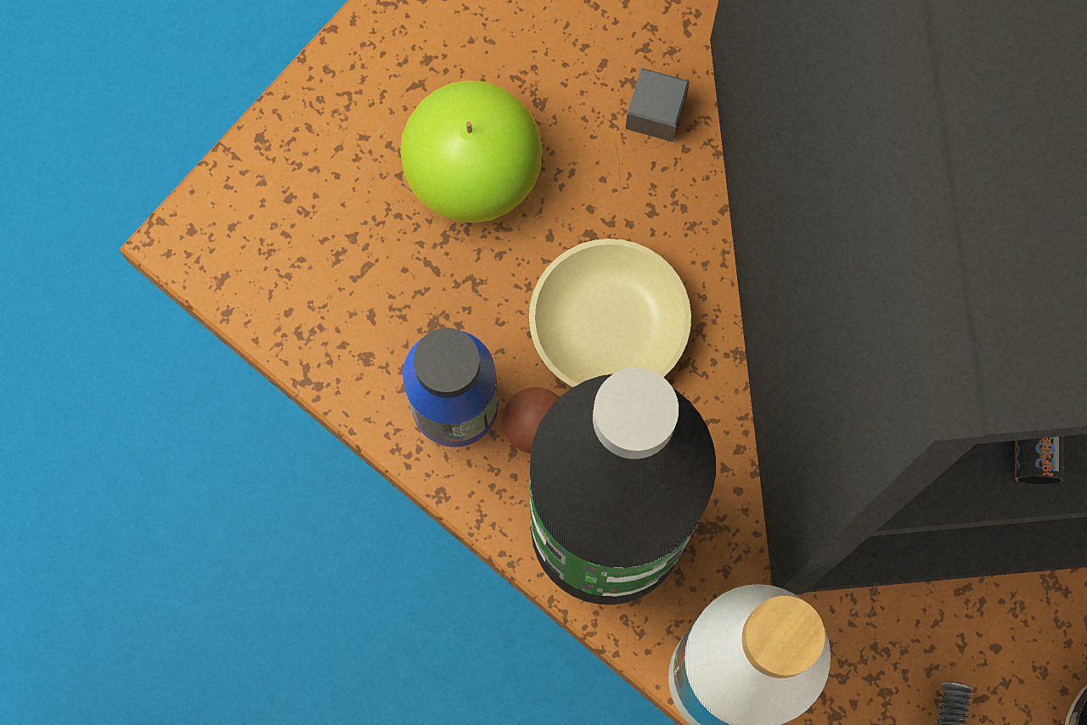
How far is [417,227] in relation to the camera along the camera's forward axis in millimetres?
1061

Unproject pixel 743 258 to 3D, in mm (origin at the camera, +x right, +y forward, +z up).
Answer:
(98, 1023, 51)

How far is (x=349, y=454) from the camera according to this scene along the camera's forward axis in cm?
182.6

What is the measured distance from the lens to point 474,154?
1.003m

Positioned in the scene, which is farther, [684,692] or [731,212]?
[731,212]

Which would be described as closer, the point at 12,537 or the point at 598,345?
the point at 598,345

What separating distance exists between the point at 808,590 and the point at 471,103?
0.288m

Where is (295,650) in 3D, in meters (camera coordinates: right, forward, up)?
(-0.213, 1.789, -0.248)

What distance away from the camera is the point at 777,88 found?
860 millimetres

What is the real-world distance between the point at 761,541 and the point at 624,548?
8.20 inches

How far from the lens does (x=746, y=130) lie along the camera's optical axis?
0.968 meters

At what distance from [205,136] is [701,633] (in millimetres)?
1133

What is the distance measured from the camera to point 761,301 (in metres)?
0.970

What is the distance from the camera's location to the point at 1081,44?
63.6cm

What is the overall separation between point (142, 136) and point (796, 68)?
1182mm

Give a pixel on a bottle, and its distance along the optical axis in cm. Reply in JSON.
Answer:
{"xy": [618, 485], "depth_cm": 79.5}

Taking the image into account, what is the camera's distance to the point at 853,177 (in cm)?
70.3

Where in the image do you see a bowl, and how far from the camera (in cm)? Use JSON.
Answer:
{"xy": [609, 311], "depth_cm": 104.8}

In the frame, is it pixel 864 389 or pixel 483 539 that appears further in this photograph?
pixel 483 539
